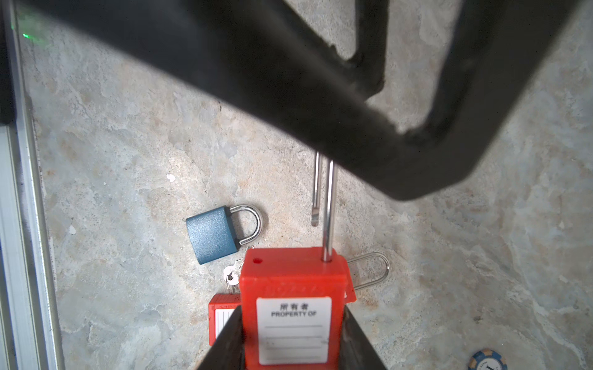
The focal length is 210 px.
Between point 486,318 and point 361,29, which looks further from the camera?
point 486,318

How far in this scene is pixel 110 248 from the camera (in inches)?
8.36

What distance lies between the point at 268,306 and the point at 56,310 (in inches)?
10.90

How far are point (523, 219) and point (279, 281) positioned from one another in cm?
29.6

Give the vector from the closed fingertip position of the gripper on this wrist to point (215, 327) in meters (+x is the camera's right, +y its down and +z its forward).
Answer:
(-0.065, 0.062, 0.101)

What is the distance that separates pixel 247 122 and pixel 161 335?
0.729ft

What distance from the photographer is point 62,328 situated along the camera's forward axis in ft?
0.698

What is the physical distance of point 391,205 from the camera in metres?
0.217

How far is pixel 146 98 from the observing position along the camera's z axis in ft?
0.691

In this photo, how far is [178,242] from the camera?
0.214 m

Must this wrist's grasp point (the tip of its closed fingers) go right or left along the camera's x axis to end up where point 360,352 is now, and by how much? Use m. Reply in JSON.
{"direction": "right", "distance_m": 0.025}

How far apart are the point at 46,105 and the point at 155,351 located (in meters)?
0.259

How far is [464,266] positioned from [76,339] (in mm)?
411

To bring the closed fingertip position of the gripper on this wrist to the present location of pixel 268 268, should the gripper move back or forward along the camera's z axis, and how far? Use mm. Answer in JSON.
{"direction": "back", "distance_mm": 20}

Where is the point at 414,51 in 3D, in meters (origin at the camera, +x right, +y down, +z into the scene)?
(0.133, -0.143, 0.216)

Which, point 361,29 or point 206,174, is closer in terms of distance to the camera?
point 361,29

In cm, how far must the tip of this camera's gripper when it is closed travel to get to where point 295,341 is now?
1.8

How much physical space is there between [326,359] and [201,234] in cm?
15.3

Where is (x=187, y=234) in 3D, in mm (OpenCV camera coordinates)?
(-101, 34, 214)

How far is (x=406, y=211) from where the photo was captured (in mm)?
218

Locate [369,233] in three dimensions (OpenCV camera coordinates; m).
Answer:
(0.088, 0.034, 0.217)

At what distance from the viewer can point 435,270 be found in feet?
0.720

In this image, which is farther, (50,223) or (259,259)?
(50,223)

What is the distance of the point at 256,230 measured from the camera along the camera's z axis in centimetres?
20.5

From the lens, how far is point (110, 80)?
0.688 ft
